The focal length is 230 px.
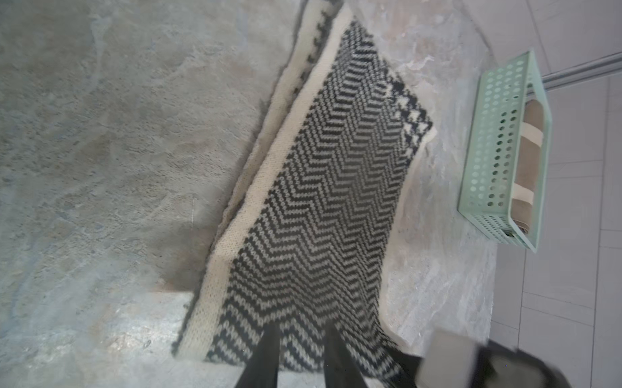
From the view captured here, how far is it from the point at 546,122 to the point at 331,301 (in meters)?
0.688

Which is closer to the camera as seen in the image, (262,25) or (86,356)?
(86,356)

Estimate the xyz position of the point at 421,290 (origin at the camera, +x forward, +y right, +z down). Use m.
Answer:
(0.378, 0.184, 0.152)

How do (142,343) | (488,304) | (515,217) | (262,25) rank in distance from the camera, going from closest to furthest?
(142,343) < (262,25) < (515,217) < (488,304)

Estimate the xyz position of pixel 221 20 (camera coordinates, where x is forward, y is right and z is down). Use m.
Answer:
(0.184, -0.073, -0.131)

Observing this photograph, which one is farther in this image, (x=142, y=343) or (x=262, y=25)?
(x=262, y=25)

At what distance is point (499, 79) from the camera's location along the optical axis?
0.481m

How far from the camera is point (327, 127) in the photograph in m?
0.245

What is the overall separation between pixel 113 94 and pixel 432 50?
0.436 m

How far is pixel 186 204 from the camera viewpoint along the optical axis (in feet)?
0.550

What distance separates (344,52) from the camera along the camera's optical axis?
25.8cm

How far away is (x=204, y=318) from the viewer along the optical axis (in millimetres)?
170

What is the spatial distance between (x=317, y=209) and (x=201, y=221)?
0.113 meters

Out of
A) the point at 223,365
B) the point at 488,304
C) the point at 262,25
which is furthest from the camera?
the point at 488,304

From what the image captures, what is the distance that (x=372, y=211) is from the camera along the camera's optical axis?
29.0 centimetres

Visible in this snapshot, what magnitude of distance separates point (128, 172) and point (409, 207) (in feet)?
1.120

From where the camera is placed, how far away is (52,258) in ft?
0.409

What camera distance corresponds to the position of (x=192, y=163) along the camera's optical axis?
6.71 inches

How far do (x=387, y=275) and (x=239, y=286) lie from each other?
21.7cm

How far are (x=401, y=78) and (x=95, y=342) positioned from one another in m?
0.408

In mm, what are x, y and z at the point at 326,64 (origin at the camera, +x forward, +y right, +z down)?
(244, 16, -129)

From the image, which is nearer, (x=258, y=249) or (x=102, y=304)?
(x=102, y=304)

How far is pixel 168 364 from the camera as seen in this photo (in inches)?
6.26
